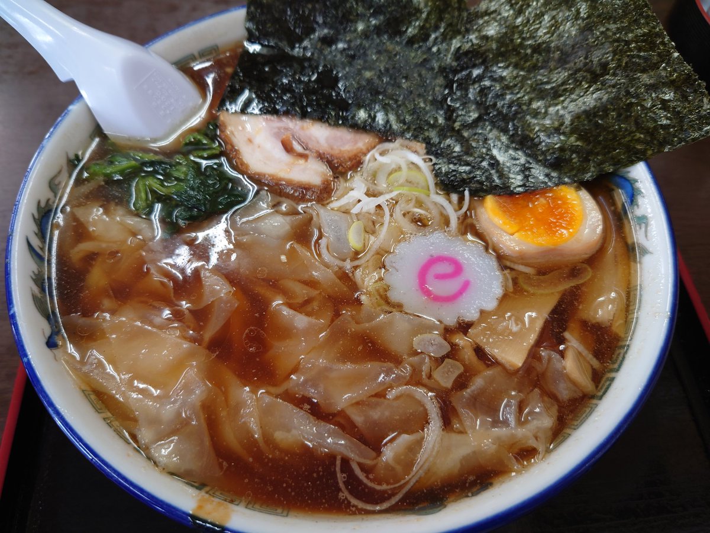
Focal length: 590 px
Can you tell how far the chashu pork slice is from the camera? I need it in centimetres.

22.4 cm

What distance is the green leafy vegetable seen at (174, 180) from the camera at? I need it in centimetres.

21.5 cm

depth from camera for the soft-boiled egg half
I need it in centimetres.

20.3 cm

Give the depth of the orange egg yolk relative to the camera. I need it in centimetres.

20.5 cm

